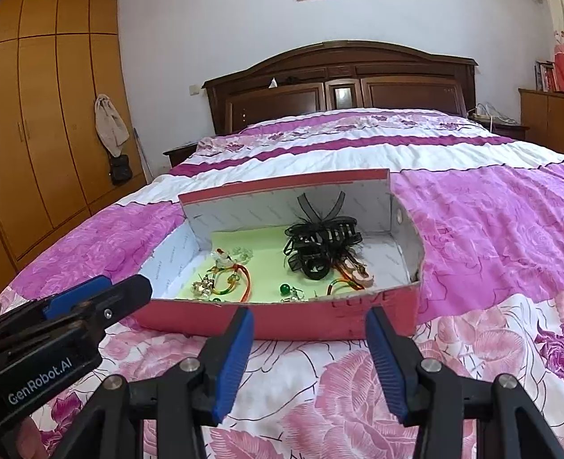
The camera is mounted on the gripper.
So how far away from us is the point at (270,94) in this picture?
Around 1.792 metres.
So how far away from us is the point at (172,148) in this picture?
Around 2.227 metres.
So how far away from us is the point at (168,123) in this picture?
Around 2.127 metres.
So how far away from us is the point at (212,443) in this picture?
Around 0.130 metres.
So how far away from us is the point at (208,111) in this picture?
Around 2.022 metres.
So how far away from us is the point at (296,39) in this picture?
Around 1.646 metres.
